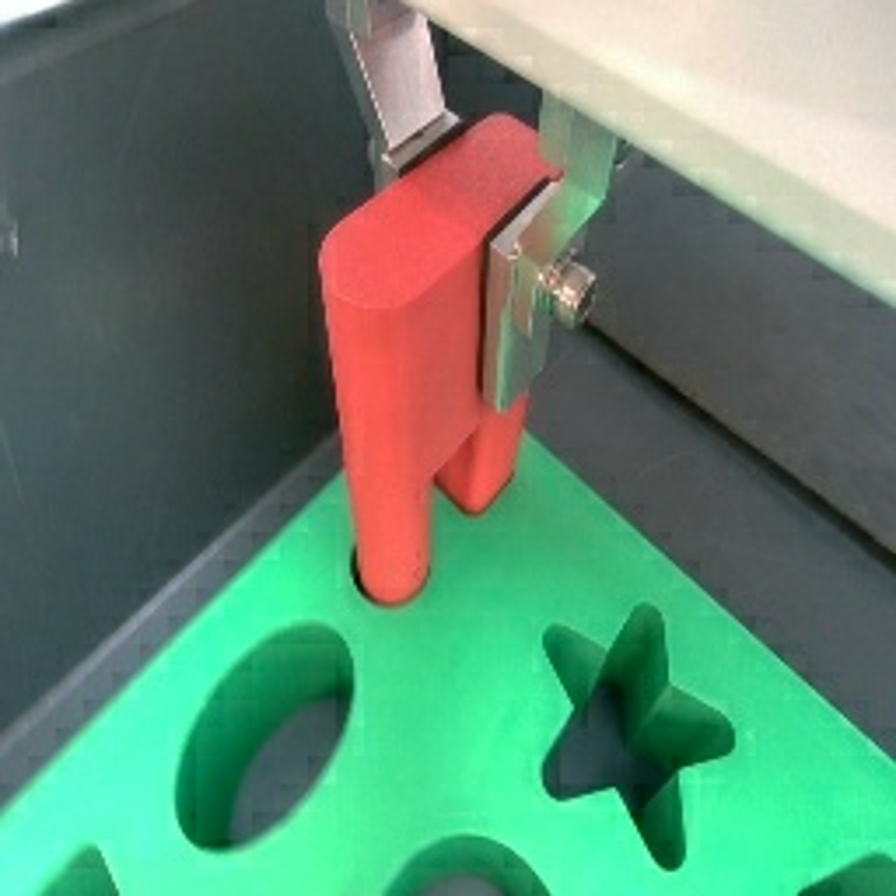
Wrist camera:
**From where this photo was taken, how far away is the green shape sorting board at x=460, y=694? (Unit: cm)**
15.9 cm

